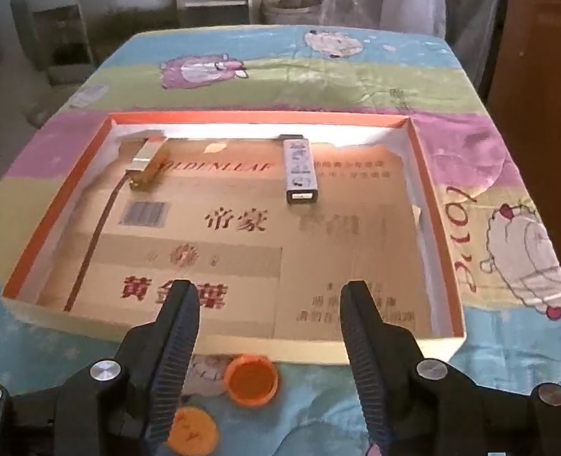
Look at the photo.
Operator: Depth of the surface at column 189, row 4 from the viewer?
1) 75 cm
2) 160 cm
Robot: 2
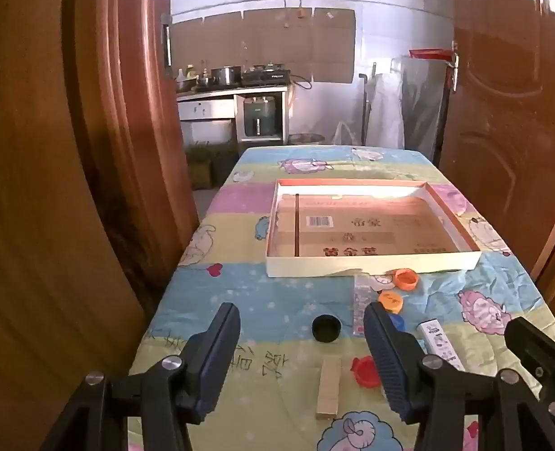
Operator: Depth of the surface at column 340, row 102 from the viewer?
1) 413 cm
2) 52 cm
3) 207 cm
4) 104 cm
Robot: 3
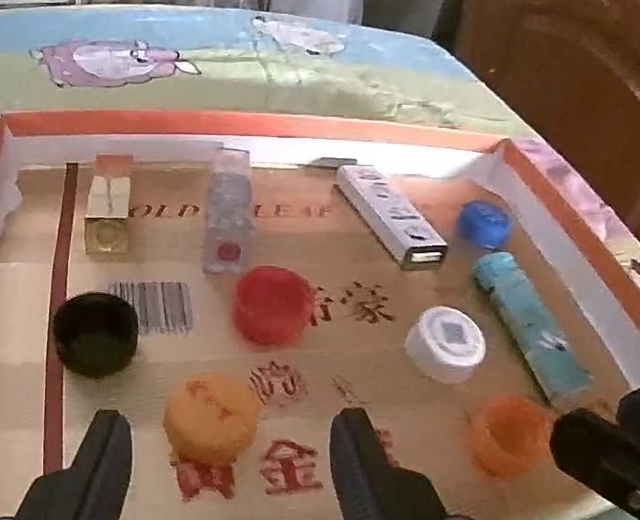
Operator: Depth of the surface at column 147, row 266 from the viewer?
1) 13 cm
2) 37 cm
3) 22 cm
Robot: 3
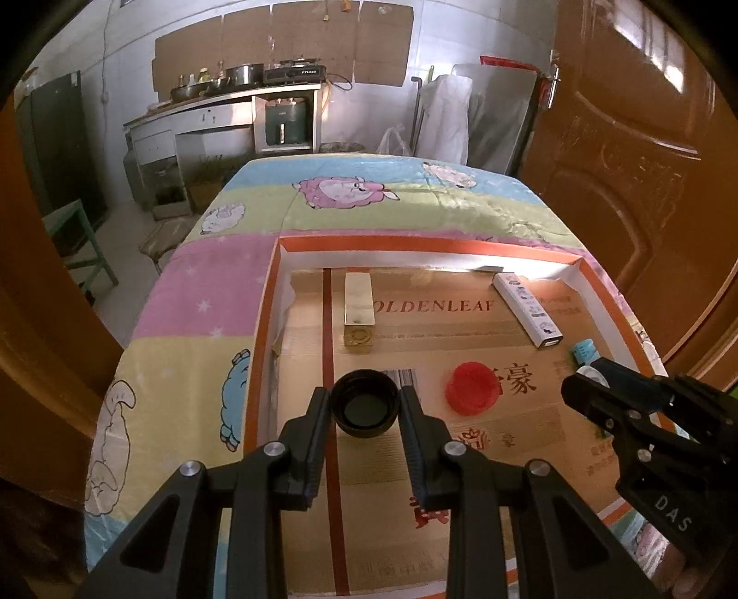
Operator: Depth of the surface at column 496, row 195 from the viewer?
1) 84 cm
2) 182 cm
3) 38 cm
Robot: 3
